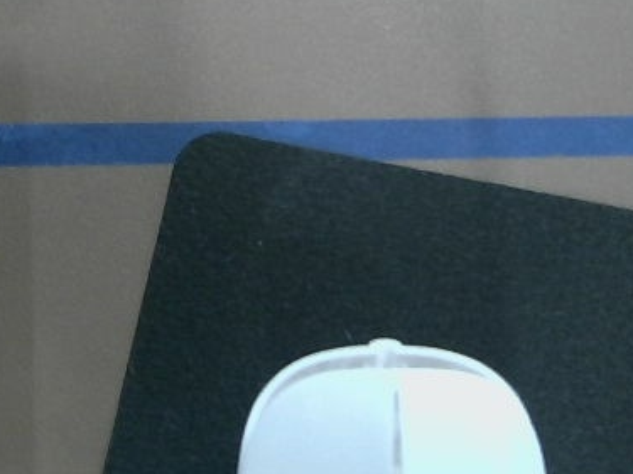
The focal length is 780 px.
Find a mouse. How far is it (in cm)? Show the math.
Position in the image: (380, 436)
Opposite edges: (243, 433), (535, 433)
Size in the image = 535 − 243 = 292 px
True size ≈ 5.6 cm
Distance = focal length × true size ÷ size in the image = 780 × 5.6 ÷ 292 = 15.0 cm
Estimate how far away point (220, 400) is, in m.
0.176
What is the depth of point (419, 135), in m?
0.192
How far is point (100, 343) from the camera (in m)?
0.177
